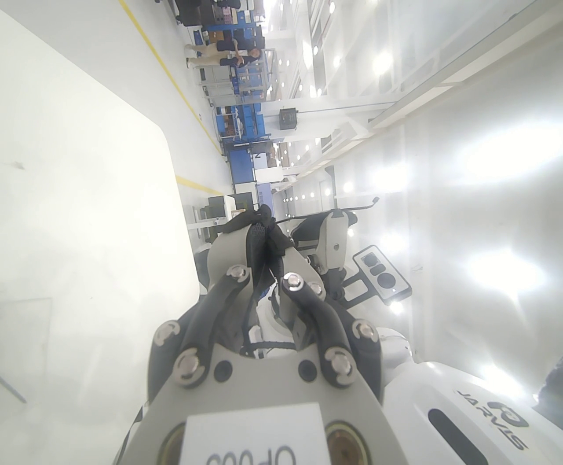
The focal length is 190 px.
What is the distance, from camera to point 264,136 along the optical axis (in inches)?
200.81

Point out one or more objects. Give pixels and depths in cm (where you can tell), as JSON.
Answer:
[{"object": "tabletop", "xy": [87, 198], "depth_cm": 31.4}, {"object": "clear sheet", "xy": [22, 325]}]

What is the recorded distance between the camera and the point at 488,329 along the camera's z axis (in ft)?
9.411

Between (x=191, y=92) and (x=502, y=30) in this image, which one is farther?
(x=191, y=92)

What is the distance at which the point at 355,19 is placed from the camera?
14.052 ft

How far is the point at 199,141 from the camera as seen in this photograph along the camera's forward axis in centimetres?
361.7

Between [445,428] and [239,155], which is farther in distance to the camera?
[239,155]

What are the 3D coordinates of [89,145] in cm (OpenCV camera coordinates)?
(-30.9, -14.6, 33.4)

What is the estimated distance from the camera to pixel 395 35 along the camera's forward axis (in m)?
3.854

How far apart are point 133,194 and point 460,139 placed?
4.380 meters

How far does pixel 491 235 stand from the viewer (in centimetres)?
273.6

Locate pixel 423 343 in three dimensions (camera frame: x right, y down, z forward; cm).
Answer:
(297.5, 219.4, 382.4)

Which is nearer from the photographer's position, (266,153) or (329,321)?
(329,321)

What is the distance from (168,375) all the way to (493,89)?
178.03 inches

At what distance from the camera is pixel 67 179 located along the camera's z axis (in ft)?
0.931

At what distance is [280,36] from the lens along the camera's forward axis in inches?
196.21

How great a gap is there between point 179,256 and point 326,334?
0.631 m
